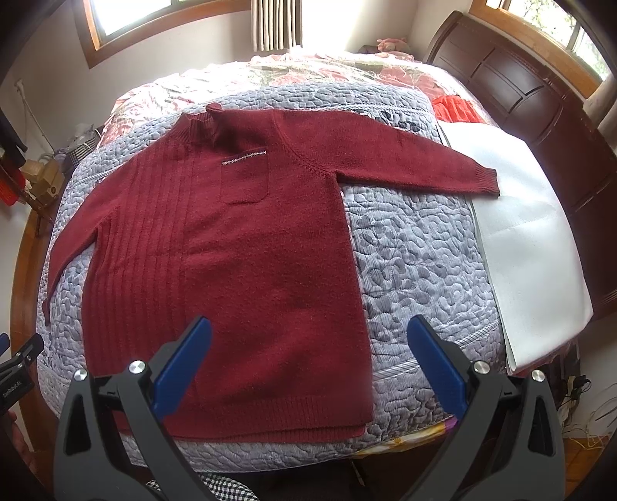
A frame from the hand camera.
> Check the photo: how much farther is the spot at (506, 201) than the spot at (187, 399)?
about 5.0 inches
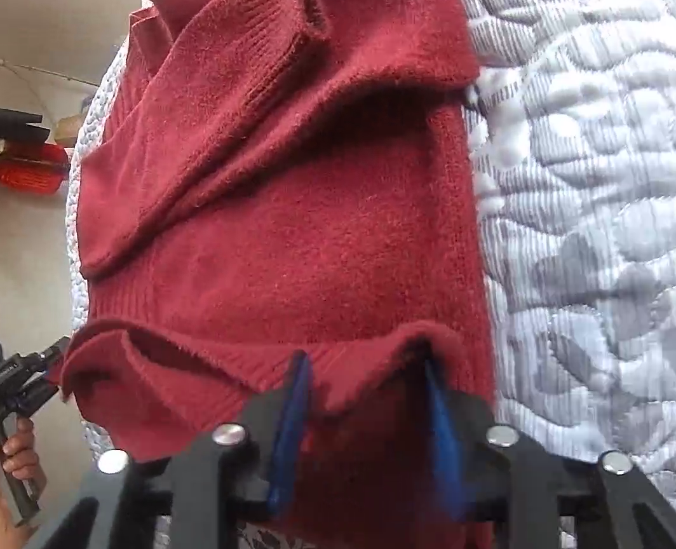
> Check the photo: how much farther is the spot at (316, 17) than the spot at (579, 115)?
about 1.6 inches
